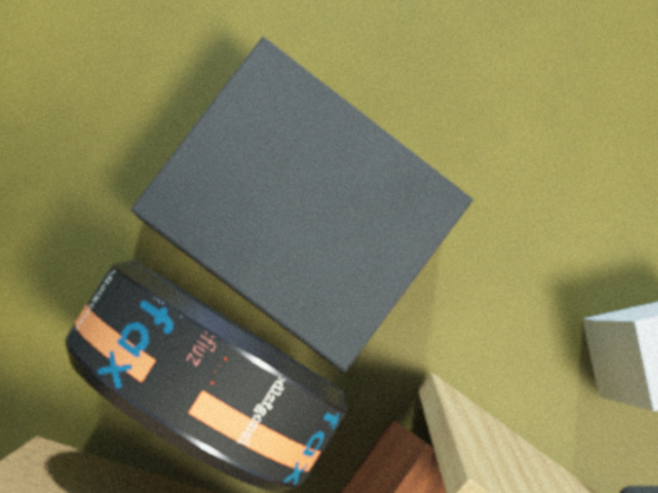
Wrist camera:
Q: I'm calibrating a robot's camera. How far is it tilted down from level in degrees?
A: 82
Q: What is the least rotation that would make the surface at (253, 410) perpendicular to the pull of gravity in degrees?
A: 19
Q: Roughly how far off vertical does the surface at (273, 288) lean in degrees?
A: 90
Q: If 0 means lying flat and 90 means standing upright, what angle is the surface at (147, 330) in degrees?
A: 28
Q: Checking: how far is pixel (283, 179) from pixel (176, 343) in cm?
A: 7.6
